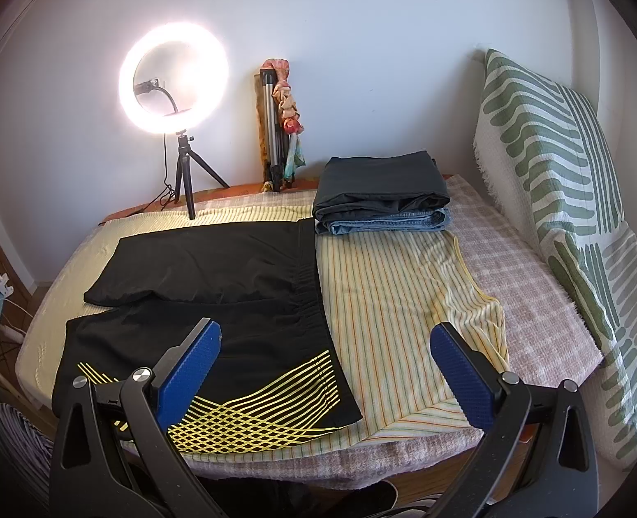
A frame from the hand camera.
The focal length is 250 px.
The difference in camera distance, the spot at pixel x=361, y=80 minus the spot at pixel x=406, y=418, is 288 mm.
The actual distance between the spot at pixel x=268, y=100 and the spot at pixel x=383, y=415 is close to 579 mm.
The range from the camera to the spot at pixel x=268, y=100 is 461 mm.
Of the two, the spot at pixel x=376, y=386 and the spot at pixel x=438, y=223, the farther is the spot at pixel x=438, y=223.
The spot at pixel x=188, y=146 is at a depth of 504 mm.
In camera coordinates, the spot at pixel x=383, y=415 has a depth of 211 mm.
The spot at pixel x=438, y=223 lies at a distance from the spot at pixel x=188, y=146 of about 570 mm.
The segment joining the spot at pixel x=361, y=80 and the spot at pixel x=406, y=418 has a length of 648 mm.
